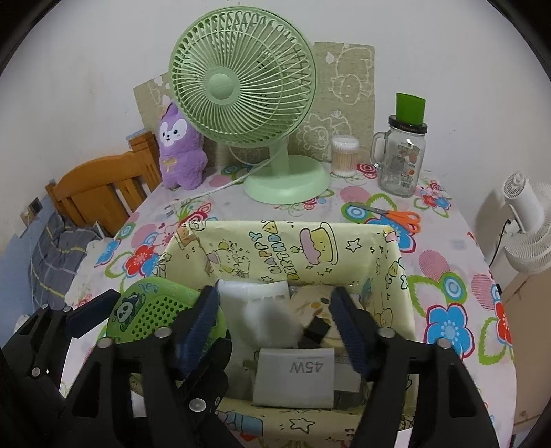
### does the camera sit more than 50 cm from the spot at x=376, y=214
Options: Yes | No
No

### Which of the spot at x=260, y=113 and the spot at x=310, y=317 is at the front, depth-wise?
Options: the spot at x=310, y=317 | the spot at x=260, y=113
the spot at x=310, y=317

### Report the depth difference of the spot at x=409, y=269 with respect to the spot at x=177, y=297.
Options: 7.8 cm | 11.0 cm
11.0 cm

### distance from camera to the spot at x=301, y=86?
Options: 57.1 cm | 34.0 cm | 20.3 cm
20.3 cm

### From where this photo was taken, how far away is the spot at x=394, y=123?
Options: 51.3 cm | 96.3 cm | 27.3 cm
27.3 cm

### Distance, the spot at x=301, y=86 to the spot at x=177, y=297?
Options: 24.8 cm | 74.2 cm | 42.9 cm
24.8 cm

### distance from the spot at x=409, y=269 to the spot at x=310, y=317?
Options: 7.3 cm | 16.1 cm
16.1 cm

